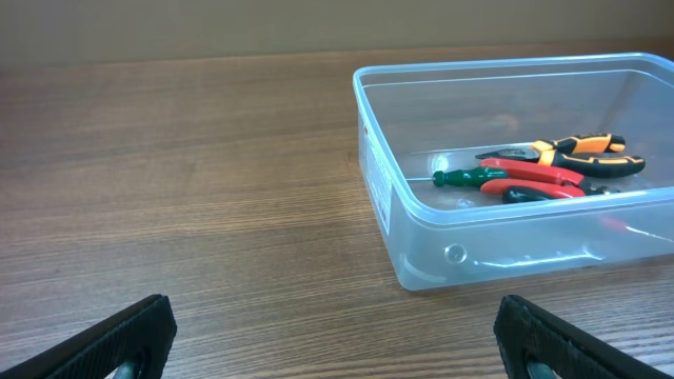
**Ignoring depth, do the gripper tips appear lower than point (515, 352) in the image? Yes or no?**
no

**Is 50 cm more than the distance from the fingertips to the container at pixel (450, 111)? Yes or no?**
yes

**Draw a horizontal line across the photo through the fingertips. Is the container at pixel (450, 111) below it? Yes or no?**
no

